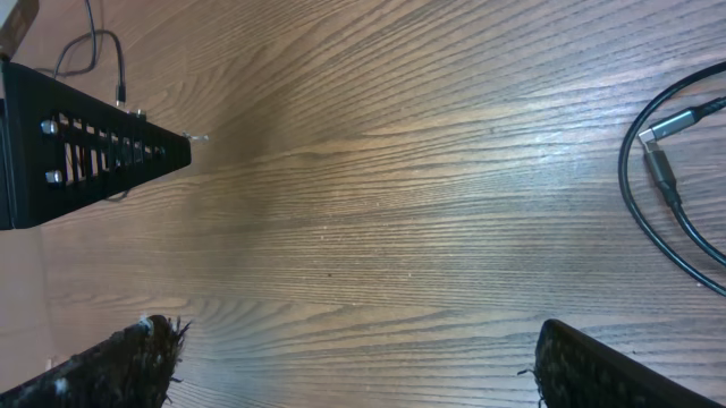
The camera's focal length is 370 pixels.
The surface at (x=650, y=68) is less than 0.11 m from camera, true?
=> No
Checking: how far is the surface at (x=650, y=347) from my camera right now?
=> 0.242 m
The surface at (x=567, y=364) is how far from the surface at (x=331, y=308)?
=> 0.309 m
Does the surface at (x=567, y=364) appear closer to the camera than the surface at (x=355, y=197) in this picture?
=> Yes
